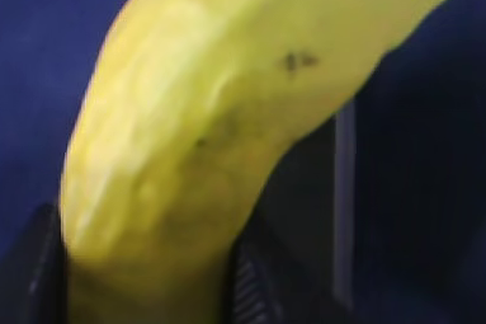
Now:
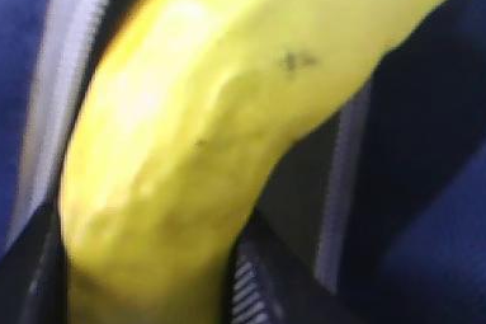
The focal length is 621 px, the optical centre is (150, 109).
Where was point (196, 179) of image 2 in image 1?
moved
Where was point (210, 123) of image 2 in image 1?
moved
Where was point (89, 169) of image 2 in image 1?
moved
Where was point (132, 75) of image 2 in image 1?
moved
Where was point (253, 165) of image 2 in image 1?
moved
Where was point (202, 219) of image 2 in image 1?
moved
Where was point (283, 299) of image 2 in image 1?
on the gripper
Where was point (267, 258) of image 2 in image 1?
on the gripper
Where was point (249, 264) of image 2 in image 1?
on the gripper
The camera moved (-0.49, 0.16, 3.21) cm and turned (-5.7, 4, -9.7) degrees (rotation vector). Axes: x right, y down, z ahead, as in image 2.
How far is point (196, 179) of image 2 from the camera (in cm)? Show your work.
In image 1: it moved, so can't triangulate
Estimated depth ≈ 7.9 cm
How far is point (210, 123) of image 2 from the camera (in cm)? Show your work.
In image 1: it moved, so can't triangulate
Estimated depth ≈ 7.6 cm
